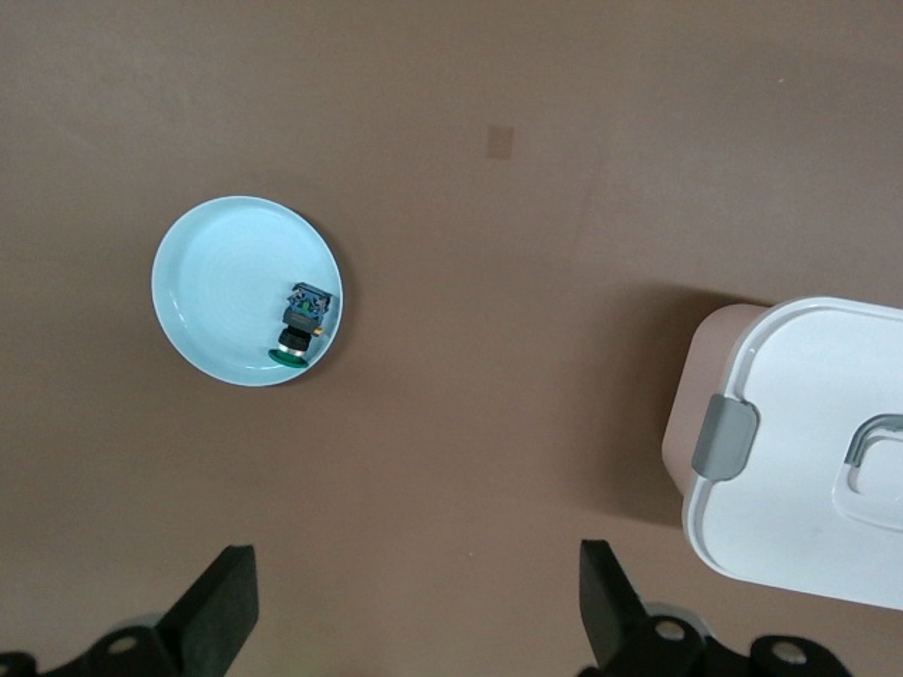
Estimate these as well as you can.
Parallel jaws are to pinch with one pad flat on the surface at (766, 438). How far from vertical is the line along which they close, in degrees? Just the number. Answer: 0
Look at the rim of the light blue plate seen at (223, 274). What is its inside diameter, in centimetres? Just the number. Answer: 17.4
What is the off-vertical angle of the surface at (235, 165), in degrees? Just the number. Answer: 90
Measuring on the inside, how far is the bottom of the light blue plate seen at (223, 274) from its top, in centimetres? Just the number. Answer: 1.6
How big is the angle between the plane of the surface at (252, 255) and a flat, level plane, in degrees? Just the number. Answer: 1
